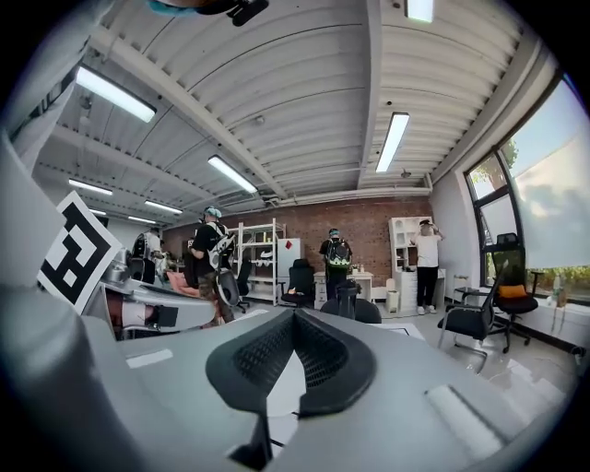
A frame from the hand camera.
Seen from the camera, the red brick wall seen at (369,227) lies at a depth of 3.042 metres.
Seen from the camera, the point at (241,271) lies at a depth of 2.839 metres.
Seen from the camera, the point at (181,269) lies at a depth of 4.188 metres.
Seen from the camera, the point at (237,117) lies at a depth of 1.383 metres.
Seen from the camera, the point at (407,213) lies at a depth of 2.776 metres.
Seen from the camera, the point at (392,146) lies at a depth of 1.427 metres.
